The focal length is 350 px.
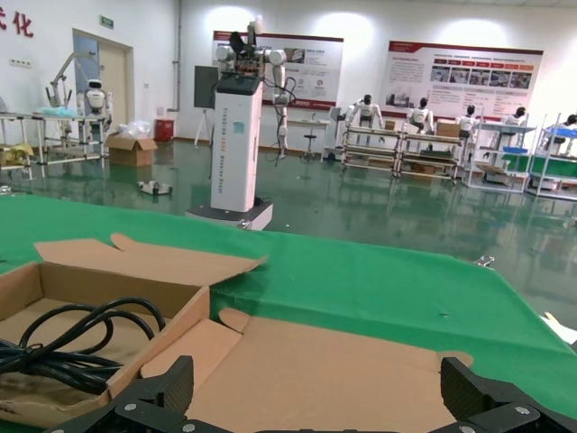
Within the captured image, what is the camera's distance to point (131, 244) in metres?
0.682

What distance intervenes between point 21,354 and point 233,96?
2282mm

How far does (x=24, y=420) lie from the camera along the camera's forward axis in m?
0.275

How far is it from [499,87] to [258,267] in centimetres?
667.1

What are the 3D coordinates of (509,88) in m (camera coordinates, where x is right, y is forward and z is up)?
(3.618, 5.764, 2.142)

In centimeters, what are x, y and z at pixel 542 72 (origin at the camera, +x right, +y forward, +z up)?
(401.2, 556.2, 232.8)

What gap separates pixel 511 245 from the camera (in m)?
3.192

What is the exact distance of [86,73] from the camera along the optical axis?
5497 millimetres

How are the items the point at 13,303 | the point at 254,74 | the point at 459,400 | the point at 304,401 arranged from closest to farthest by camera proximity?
the point at 459,400 < the point at 304,401 < the point at 13,303 < the point at 254,74

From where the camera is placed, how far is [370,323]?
0.483 meters

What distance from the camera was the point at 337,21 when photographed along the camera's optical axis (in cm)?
610.0

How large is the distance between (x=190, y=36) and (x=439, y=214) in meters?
5.621

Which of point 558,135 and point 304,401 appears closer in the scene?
point 304,401

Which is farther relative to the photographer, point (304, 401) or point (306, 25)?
point (306, 25)

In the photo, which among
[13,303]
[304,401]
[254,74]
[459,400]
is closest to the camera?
[459,400]

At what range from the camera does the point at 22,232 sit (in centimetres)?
69.1

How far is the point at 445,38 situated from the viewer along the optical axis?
19.014 feet

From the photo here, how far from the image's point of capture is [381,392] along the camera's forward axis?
352 millimetres

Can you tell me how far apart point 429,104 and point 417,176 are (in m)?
1.328

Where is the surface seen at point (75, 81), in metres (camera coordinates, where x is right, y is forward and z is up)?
(-3.304, 5.364, 2.104)

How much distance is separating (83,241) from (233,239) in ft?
0.913

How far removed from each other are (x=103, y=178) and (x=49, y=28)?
2.569 m

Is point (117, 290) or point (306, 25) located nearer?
point (117, 290)
